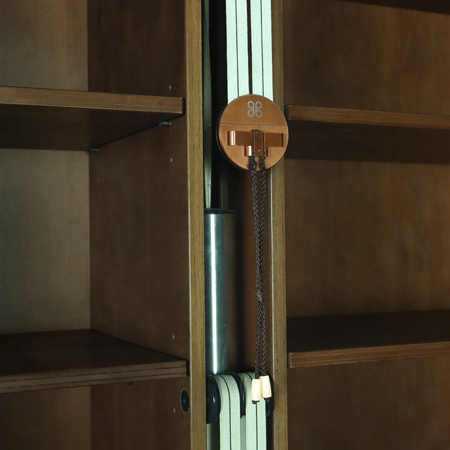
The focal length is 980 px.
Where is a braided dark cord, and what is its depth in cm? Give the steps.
Position in the image: (259, 257)
Edges: (257, 377), (259, 158)
Size in pixels = √((259 - 257)² + (377 - 158)²) = 219 px
True size ≈ 24.9 cm
Depth = focal length × true size / size in pixels = 980 × 24.9 / 219 = 111.4 cm
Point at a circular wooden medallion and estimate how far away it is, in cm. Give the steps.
Position in the image: (252, 130)
Edges: (223, 111), (284, 151)
Size in pixels = √((284 - 223)² + (151 - 111)²) = 73 px
True size ≈ 8.3 cm
Depth = focal length × true size / size in pixels = 980 × 8.3 / 73 = 111.4 cm
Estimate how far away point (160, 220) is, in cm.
115.8
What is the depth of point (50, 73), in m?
1.41
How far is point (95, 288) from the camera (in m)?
1.41
